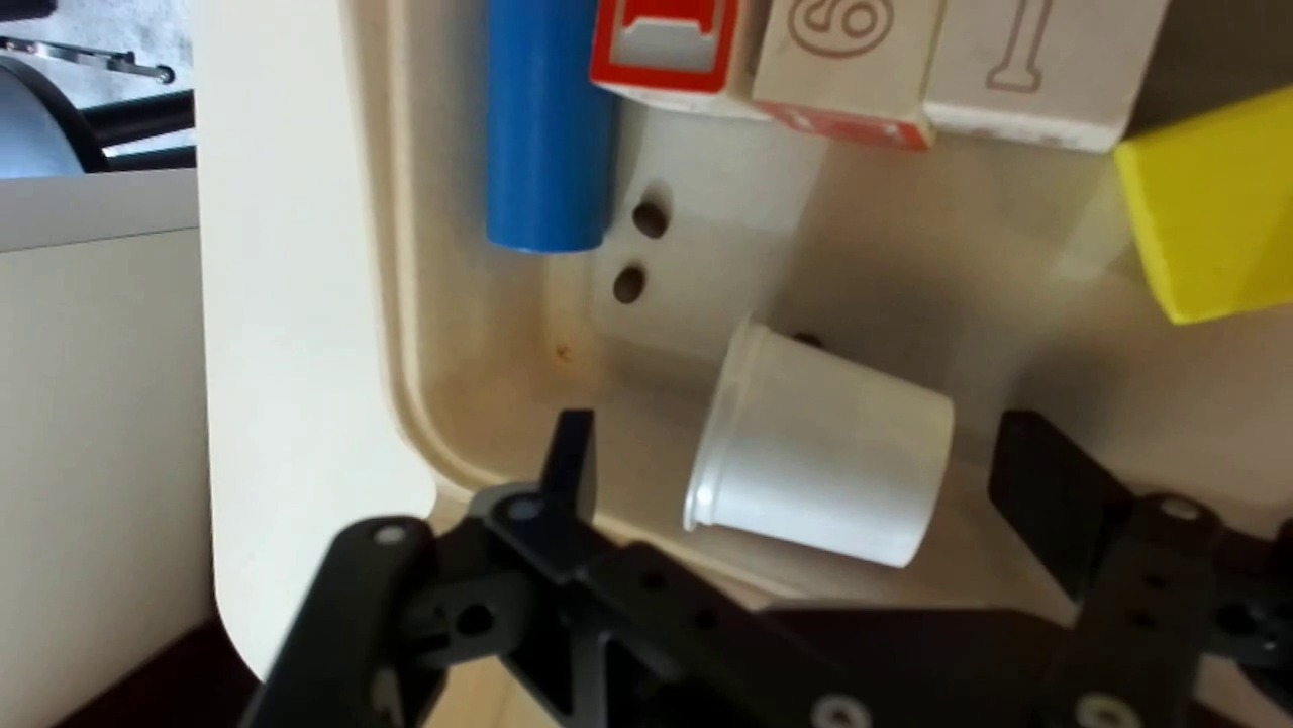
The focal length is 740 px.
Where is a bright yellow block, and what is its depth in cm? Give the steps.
Pixel: (1216, 213)
Endpoints: (1201, 116), (1249, 310)
Span in pixels = √((1249 − 1201)² + (310 − 116)²) = 200 px
Actual span ≈ 3.0 cm
Depth = focal length × actual span / span in pixels = 740 × 3.0 / 200 = 11.1 cm
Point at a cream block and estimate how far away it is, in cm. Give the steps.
Pixel: (849, 60)
Endpoints: (758, 60), (925, 74)
Span in pixels = √((925 − 758)² + (74 − 60)²) = 168 px
Actual span ≈ 2.9 cm
Depth = focal length × actual span / span in pixels = 740 × 2.9 / 168 = 12.8 cm
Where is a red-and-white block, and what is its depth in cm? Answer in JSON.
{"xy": [666, 52], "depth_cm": 14.2}
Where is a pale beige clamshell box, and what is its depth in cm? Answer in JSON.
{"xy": [398, 254], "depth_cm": 18.4}
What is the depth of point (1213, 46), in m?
0.127
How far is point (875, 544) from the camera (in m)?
0.141
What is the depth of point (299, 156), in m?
0.246
